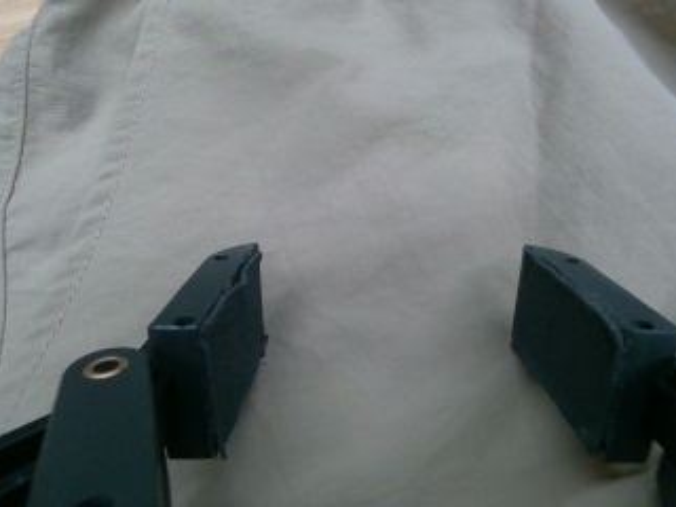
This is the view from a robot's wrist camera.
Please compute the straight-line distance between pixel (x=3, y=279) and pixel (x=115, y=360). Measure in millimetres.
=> about 74 millimetres
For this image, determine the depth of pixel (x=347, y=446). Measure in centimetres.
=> about 8.4 centimetres
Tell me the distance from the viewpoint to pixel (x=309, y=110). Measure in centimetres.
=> about 14.2 centimetres
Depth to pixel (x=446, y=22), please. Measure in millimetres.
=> about 158 millimetres
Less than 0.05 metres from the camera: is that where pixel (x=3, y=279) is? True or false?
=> false
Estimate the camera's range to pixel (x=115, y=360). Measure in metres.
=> about 0.066 metres
